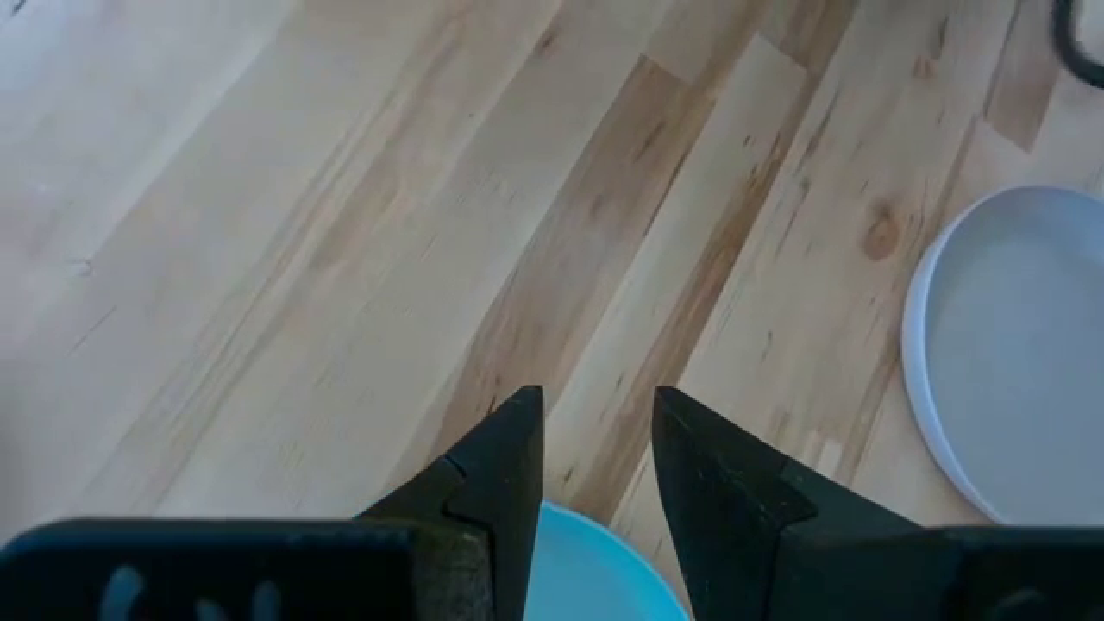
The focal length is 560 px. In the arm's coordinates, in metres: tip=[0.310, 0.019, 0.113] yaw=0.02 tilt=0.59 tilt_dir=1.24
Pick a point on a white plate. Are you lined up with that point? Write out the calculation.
White plate: pixel (1003, 330)
Going straight down, the gripper lands at: (513, 421)
Error right in the picture ~ 0.260 m
Error up in the picture ~ 0.047 m
Picture right, in the arm's axes = (cos(yaw), sin(yaw)) = (cos(0.02), sin(0.02)) = (1.000, 0.020)
Picture up, in the arm's axes = (-sin(yaw), cos(yaw)) = (-0.020, 1.000)
Move = error right * picture right + error up * picture up = 0.260 * (1.000, 0.020) + 0.047 * (-0.020, 1.000) = (0.259, 0.052) m
New position = tip + move = (0.310, 0.019) + (0.259, 0.052) = (0.569, 0.071) m
Length of the move = sqrt(0.259**2 + 0.052**2) = 0.264 m
Lined up (within 0.02 m)? 0.264 >= 0.02, so no
